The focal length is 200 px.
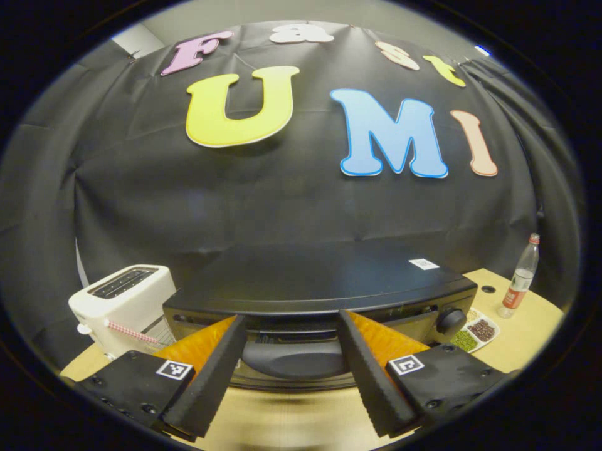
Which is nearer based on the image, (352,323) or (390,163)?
(352,323)

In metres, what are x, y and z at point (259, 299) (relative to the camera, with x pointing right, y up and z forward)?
(-0.039, -0.081, 0.176)

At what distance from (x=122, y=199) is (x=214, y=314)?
22.59 inches

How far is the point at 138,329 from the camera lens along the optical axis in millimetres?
188

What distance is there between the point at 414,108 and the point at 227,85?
591mm

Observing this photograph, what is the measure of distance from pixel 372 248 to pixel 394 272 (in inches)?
4.51

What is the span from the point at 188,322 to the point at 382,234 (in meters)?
0.474

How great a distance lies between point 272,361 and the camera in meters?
0.109

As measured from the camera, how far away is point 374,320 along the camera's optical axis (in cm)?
15.3

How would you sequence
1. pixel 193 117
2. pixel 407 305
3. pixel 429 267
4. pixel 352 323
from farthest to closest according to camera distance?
pixel 193 117 > pixel 429 267 > pixel 407 305 > pixel 352 323

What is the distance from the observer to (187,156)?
44.2 centimetres

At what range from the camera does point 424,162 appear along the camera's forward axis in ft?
1.579

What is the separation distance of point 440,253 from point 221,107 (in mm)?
793

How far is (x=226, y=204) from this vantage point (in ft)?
1.532

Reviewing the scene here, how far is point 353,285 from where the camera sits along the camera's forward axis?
20.0 cm

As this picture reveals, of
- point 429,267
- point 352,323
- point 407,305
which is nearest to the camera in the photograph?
point 352,323

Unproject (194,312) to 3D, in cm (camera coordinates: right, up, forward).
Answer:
(-9.7, -9.2, 15.0)

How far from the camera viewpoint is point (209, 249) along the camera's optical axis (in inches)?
18.69

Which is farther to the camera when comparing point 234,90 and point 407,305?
point 234,90

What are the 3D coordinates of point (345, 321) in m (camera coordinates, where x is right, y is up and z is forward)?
(0.032, -0.075, 0.122)

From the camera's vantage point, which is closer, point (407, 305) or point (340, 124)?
point (407, 305)

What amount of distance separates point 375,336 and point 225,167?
492 mm

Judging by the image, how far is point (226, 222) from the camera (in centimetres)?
47.1
